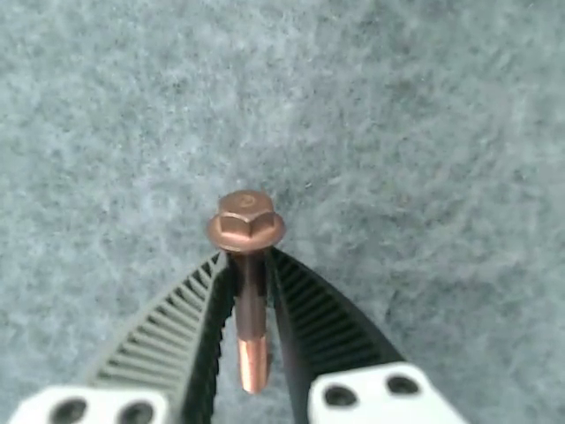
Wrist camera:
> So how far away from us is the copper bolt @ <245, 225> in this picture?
107 mm
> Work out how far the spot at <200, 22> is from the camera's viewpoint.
139 mm
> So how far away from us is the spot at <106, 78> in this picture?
138 mm
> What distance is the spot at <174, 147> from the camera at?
139 mm
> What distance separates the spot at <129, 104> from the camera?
138 mm
